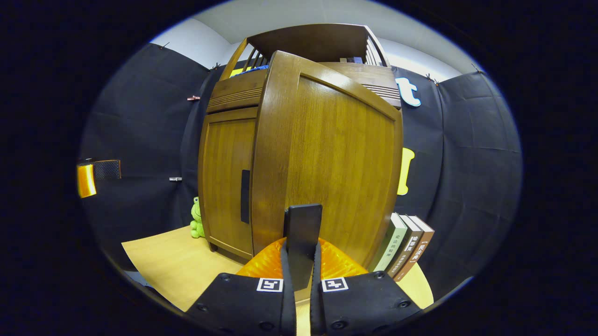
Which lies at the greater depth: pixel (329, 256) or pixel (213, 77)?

Pixel (213, 77) is the farther one.

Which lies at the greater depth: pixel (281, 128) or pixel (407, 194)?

Pixel (407, 194) is the farther one.

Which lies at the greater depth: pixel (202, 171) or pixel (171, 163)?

Pixel (171, 163) is the farther one.

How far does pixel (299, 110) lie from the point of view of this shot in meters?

Its depth is about 0.142 m.

